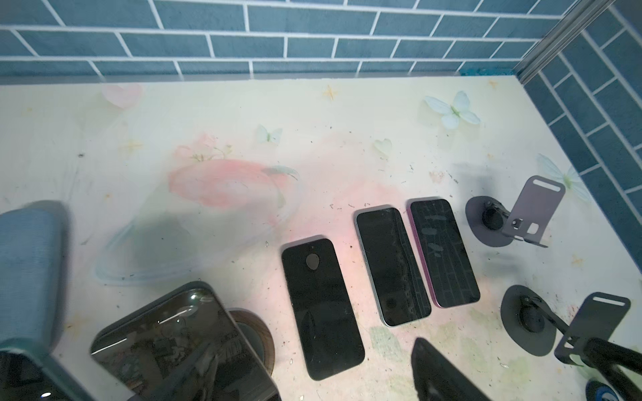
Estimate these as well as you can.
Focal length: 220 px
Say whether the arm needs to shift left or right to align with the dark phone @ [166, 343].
left

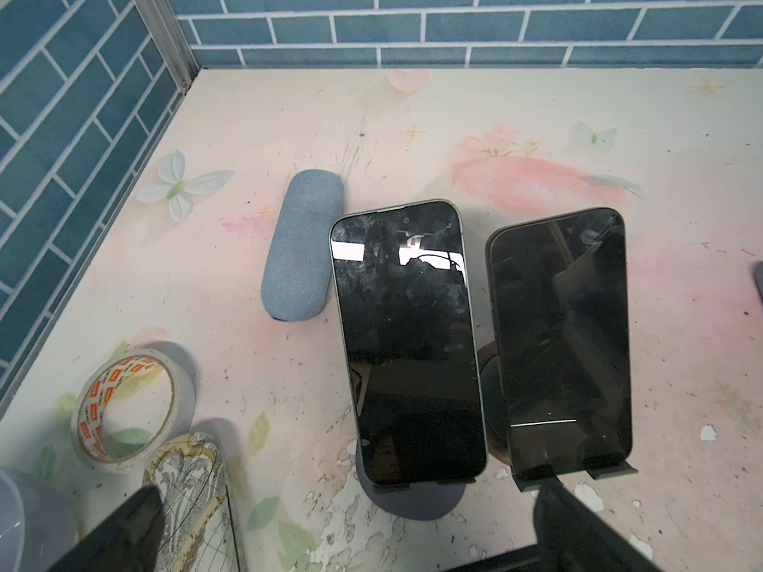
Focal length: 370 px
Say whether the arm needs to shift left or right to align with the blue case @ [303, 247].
left

